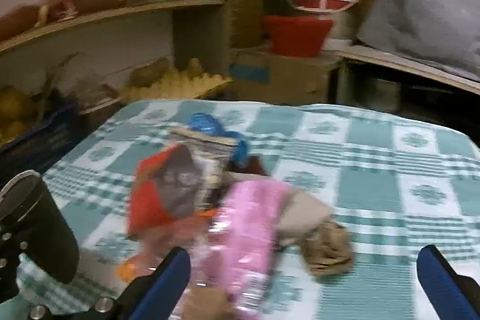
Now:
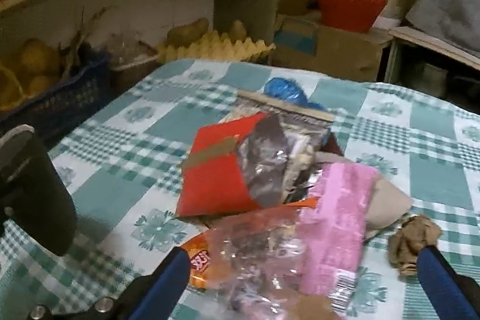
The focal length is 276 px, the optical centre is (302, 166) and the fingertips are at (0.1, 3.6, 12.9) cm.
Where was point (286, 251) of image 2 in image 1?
[199, 257]
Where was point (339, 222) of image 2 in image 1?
[248, 231]
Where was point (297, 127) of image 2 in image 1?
[211, 153]
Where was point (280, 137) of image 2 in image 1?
[191, 163]
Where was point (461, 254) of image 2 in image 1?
[385, 255]
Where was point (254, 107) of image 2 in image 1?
[181, 140]
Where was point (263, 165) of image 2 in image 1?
[177, 186]
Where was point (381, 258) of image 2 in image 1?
[297, 262]
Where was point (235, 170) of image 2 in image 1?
[158, 194]
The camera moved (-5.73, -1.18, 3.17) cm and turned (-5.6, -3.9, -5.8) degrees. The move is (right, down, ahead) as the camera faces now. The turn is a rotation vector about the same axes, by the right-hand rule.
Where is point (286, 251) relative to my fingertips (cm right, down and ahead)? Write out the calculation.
In image 1: (199, 257)
Lens distortion: too large to triangulate
Estimated depth ≈ 15.0 cm
Right of the camera ≈ -0.9 cm
Down from the camera ≈ 4.8 cm
From the fingertips = (right, down, depth) − fingertips = (-0.9, 4.8, 15.0) − (0.1, 3.6, 12.9) = (-1.0, 1.2, 2.1) cm
Is that point where the fingertips would close? no
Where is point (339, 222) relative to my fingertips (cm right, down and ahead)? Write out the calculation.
In image 1: (248, 231)
Lens distortion: small
Corrected for the turn = (248, 231) rotated by (5.6, 3.9, 5.8) degrees = (263, 198)
Parallax in x = 263 − 339 = -76 px
Pixels from centre = 263 − 302 = -39 px
Depth = (focal length × move right − pixels from centre × move ahead) ÷ parallax = (276 × (-5.73) − (-39) × 3.17) ÷ (-76) = (-1581.48 − (-123.63)) ÷ (-76) = -1457.85 ÷ (-76) = 19.2 cm
Right of the camera ≈ 2.7 cm
Down from the camera ≈ 4.0 cm
From the fingertips = (right, down, depth) − fingertips = (2.7, 4.0, 19.2) − (0.1, 3.6, 12.9) = (2.6, 0.4, 6.3) cm
Is that point where the fingertips would close? no
